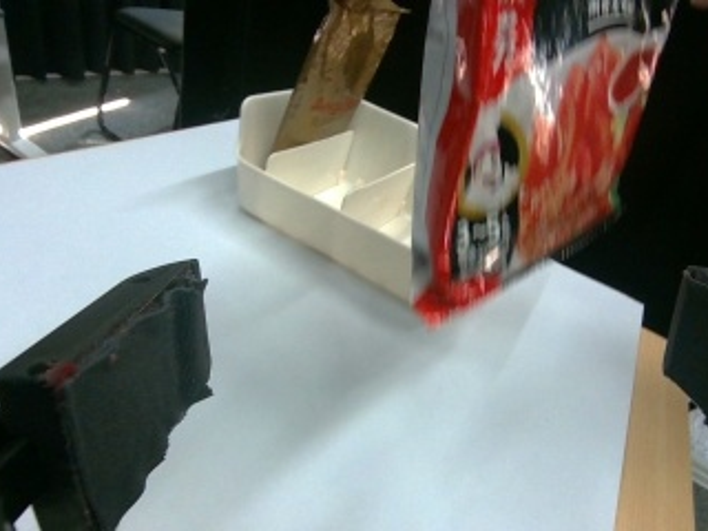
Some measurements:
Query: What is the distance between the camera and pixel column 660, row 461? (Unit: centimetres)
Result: I'd say 31.9 cm.
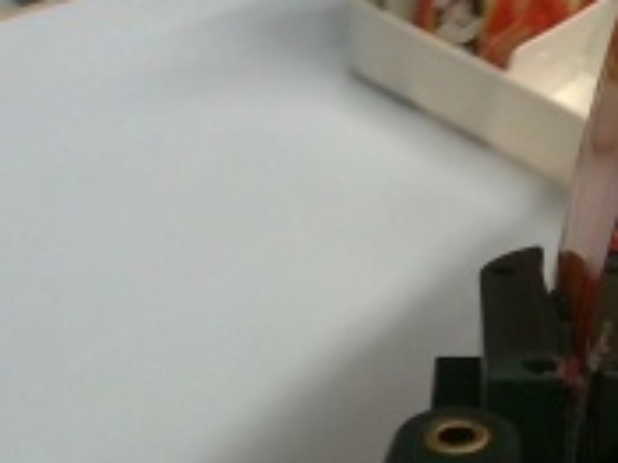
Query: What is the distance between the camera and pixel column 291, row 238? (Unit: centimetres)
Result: I'd say 36.2 cm.
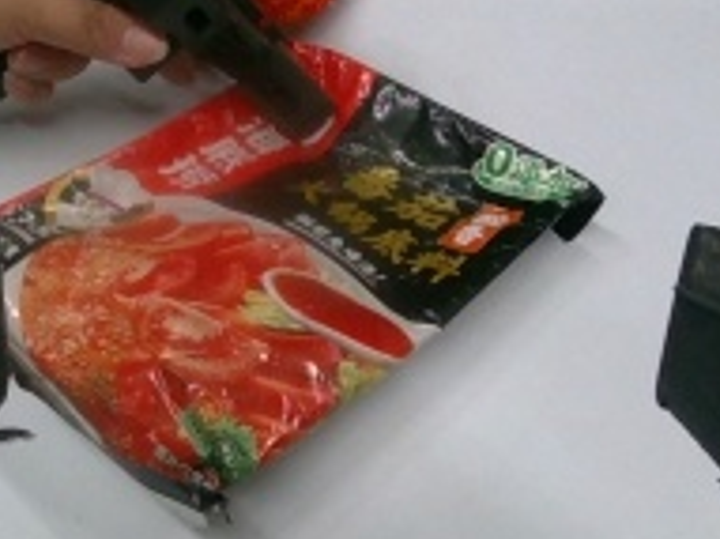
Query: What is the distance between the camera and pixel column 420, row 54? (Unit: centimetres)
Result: I'd say 41.6 cm.
